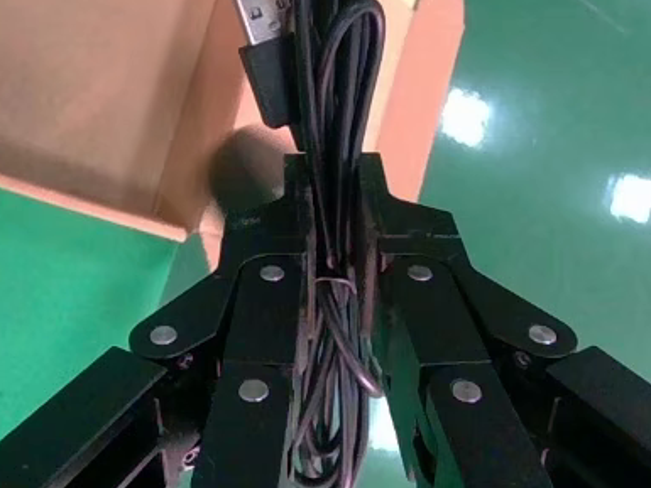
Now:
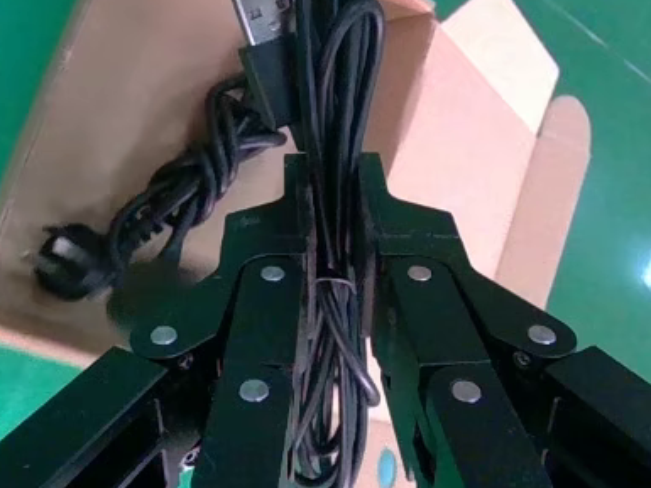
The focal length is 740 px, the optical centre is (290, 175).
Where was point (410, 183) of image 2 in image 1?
hidden
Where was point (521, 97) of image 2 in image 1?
out of view
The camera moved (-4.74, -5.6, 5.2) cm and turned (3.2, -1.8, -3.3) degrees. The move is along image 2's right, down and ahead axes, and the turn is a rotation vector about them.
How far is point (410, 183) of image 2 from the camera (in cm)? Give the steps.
Same point in image 1: hidden, so can't triangulate
Estimated depth ~ 42.9 cm
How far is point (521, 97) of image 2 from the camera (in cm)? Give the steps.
Same point in image 1: out of view, so can't triangulate
Estimated depth ~ 49.1 cm
